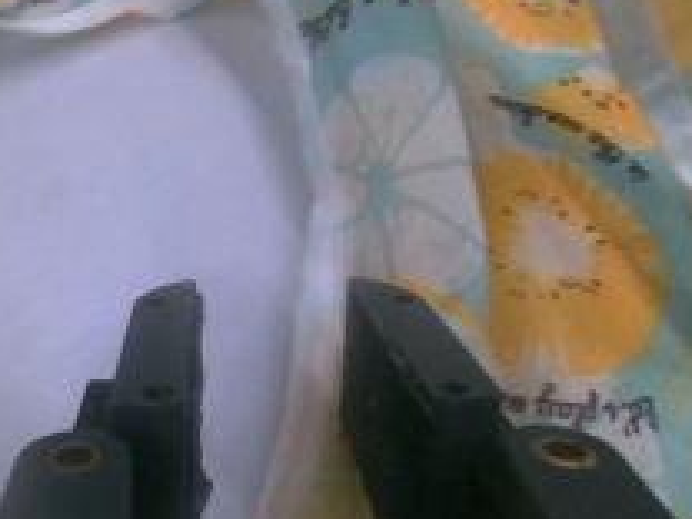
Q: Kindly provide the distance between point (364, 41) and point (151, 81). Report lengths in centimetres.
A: Roughly 4.3 cm.
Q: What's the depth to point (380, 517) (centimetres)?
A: Estimated at 8.3 cm.
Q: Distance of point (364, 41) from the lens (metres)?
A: Approximately 0.130 m.
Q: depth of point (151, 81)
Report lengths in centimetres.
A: Point (151, 81) sits about 14.2 cm away.
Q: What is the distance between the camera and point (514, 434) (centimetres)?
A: That's 7.3 cm.
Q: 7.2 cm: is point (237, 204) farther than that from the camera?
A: yes
